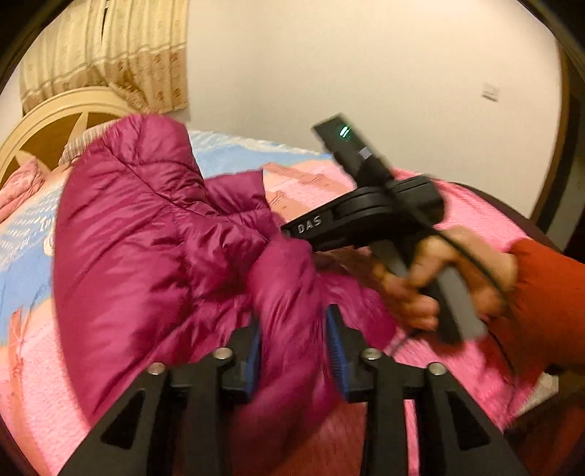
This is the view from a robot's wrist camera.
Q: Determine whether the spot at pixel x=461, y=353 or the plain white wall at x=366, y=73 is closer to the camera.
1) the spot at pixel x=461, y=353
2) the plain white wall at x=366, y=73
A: 1
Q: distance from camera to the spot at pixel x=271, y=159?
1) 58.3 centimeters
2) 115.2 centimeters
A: 1
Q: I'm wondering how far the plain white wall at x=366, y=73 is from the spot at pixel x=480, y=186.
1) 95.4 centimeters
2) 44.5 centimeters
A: 1
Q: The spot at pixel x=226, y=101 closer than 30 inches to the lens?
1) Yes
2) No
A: 2
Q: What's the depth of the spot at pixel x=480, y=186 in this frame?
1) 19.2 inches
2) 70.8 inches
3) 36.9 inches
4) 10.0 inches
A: 3
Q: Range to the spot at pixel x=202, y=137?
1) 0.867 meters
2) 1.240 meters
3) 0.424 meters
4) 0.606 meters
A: 1
